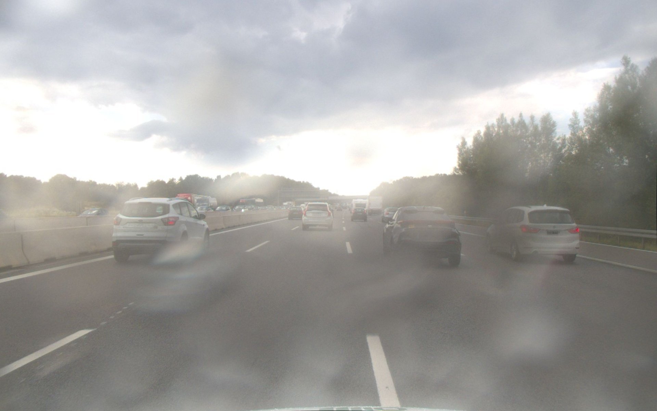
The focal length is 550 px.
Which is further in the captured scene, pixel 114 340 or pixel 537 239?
pixel 537 239

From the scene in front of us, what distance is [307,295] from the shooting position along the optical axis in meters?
9.75

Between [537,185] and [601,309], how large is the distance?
46171 millimetres

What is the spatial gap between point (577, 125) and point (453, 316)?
32.3 meters

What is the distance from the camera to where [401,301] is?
9.26 m

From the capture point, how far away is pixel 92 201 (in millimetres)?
12458

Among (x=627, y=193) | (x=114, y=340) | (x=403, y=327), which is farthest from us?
(x=627, y=193)

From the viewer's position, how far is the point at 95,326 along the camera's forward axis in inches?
277

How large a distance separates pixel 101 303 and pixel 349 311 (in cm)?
395

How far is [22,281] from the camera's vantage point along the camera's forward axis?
11435mm

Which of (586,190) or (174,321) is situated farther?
(586,190)

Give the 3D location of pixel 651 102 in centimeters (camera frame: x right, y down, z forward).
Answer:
(1563, -465, 2719)

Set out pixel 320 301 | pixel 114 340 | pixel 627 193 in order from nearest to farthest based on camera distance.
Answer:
pixel 114 340 < pixel 320 301 < pixel 627 193

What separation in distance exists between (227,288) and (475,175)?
5402 centimetres

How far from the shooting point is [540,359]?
5.72m

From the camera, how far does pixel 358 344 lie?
20.6ft

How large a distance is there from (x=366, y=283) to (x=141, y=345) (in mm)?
5920

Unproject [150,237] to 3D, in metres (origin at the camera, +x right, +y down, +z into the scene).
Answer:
(-4.20, 0.78, 12.67)

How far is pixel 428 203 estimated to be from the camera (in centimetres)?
1302

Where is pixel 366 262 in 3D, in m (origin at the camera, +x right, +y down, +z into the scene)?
(0.95, 1.65, 15.79)

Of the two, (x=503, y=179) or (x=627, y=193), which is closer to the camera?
(x=627, y=193)

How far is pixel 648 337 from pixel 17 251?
13.4 meters

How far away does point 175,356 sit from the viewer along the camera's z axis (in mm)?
5823
